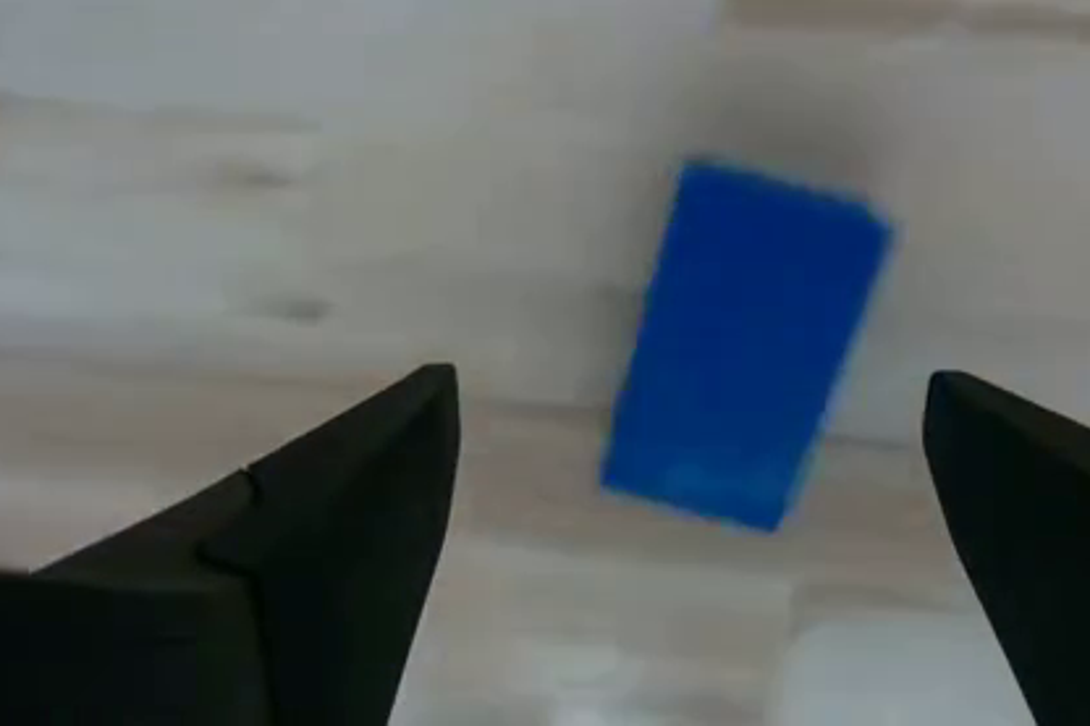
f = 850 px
At which pixel can you see a blue block, and how far away, in centimetres?
[745, 339], 14.8 cm
